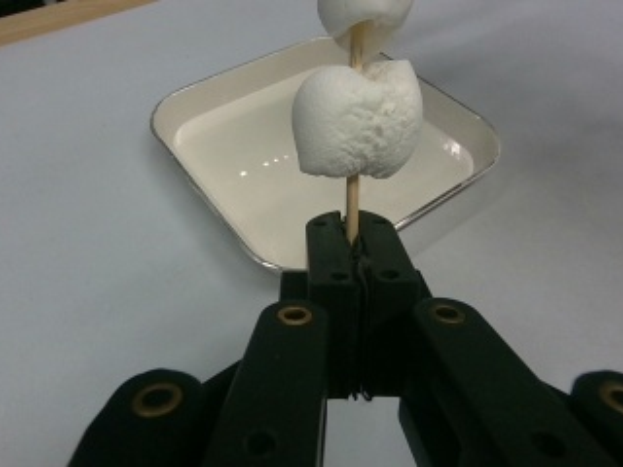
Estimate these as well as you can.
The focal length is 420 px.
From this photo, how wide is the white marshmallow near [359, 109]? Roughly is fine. 3 centimeters
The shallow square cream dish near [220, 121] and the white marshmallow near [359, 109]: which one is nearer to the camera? The white marshmallow
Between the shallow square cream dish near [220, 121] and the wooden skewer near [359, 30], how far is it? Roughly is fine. 16 centimeters
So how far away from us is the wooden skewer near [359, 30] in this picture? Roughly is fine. 12 centimeters
